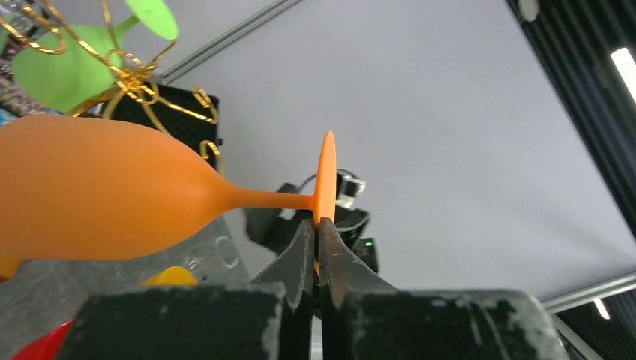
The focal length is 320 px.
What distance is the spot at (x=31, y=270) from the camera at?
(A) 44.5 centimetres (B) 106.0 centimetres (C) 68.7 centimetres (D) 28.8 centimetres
A
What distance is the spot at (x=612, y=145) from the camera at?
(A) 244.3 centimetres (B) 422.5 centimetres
A
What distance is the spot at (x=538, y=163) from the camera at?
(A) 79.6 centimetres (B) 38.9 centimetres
A
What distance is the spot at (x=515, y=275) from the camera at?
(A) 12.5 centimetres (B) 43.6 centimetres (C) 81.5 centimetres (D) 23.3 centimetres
C
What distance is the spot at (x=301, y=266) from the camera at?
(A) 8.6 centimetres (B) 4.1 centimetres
A
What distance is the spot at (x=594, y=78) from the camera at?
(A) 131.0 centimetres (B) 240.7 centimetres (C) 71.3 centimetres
B
